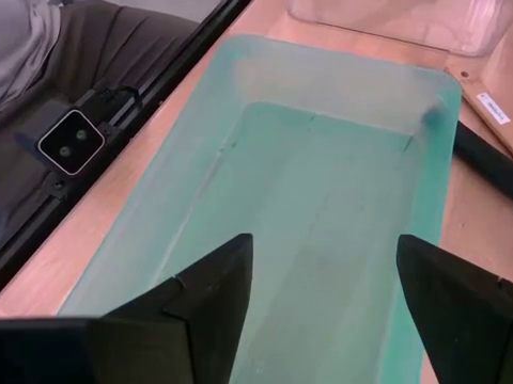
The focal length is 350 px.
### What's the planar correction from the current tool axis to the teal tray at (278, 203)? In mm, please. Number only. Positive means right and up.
-26, -55

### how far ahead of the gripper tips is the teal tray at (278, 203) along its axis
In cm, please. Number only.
16.8

